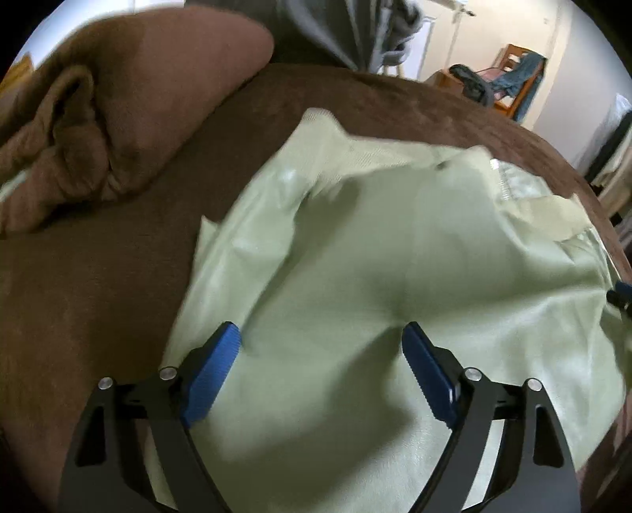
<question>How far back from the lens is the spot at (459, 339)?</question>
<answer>Around 0.106 m.</answer>
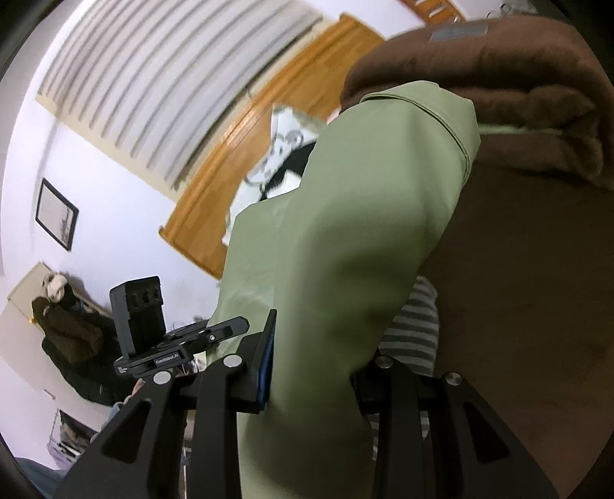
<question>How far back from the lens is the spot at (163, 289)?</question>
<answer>Around 1.200 m.</answer>
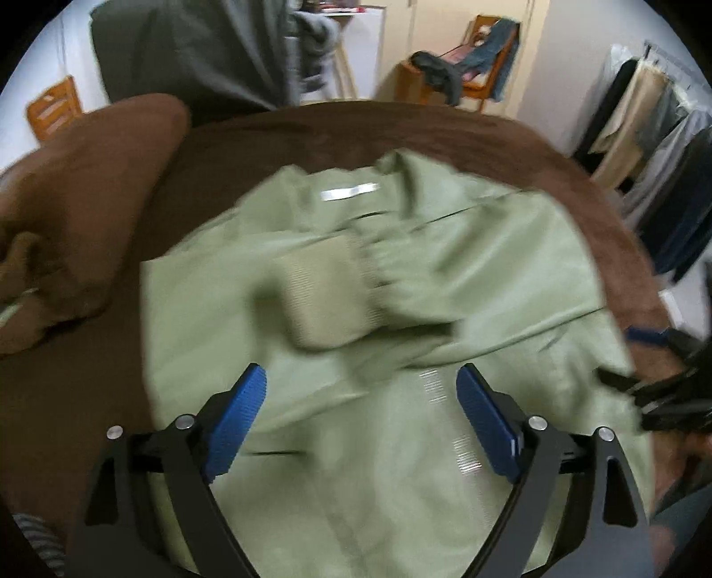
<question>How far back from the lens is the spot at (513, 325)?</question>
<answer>Around 0.245 m.</answer>
